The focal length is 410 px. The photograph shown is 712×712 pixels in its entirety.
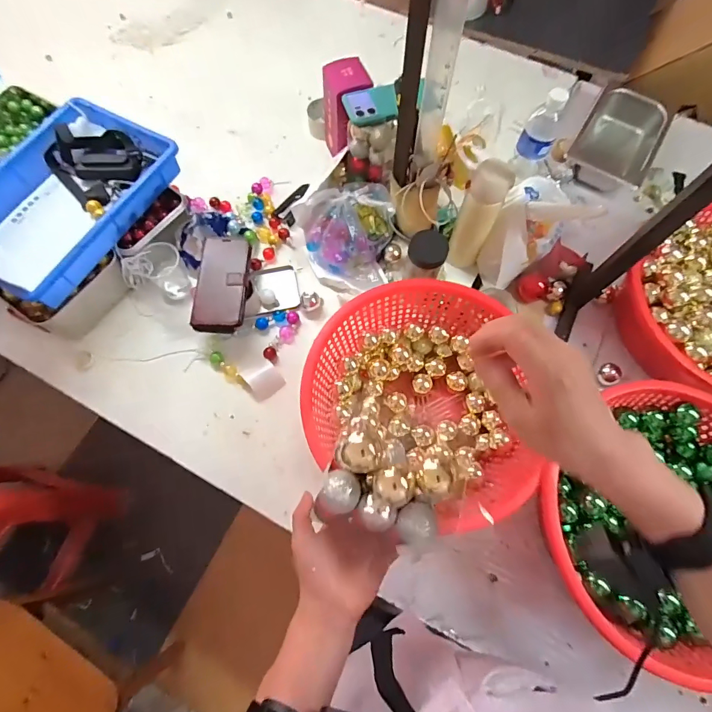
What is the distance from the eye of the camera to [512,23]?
1.101m

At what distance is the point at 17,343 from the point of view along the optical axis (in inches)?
29.48

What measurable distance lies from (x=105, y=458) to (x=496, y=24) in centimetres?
173.7

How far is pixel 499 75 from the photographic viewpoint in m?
0.982

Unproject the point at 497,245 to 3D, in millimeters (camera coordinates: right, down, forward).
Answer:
(251, -196, 733)

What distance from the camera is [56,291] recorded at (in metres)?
0.675

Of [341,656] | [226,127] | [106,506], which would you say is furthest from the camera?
[106,506]

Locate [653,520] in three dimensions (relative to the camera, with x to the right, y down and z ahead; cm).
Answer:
(21.4, 11.9, 29.8)

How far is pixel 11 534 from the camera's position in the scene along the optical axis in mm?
1269

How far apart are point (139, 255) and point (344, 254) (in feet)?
1.221

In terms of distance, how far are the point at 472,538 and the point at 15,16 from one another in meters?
1.585

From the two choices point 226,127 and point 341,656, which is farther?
point 226,127

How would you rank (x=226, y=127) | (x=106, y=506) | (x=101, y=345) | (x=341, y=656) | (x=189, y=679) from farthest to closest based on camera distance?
(x=106, y=506) > (x=189, y=679) > (x=226, y=127) > (x=101, y=345) > (x=341, y=656)

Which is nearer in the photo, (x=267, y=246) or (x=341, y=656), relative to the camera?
(x=341, y=656)

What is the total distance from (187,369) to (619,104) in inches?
43.18

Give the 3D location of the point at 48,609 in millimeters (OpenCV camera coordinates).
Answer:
(-750, 618, 1008)

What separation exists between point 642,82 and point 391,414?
45.06 inches

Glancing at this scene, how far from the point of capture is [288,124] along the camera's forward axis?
0.952 meters

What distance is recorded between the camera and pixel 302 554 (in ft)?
1.407

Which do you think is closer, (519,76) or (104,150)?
(104,150)

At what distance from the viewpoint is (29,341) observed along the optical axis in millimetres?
755

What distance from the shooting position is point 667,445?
0.653m

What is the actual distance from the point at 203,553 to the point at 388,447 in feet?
3.179
